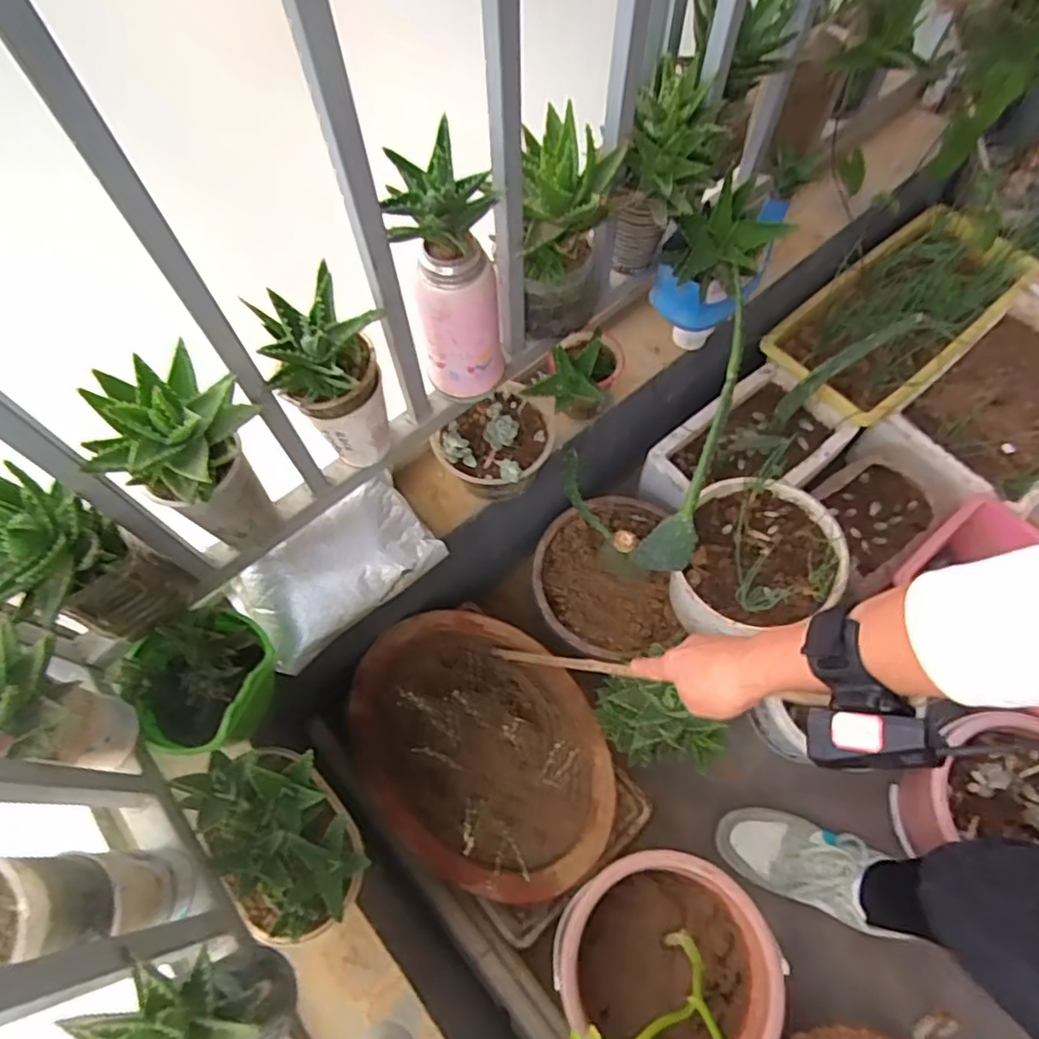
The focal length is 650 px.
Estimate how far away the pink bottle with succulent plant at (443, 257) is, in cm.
59.9
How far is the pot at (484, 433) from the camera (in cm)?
77.4
